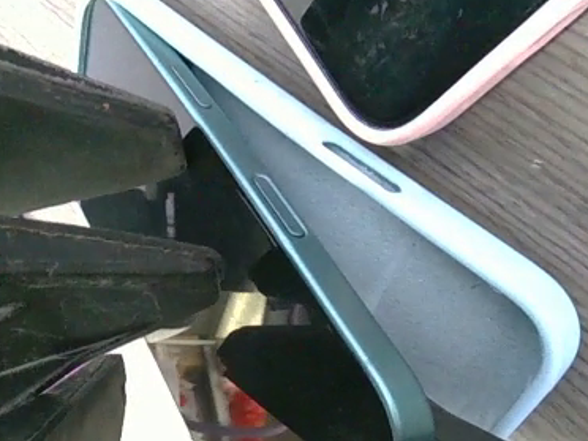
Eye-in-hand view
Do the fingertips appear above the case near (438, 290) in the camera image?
No.
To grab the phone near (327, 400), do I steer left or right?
Pretty sure it's right.
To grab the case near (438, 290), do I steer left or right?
Pretty sure it's right.
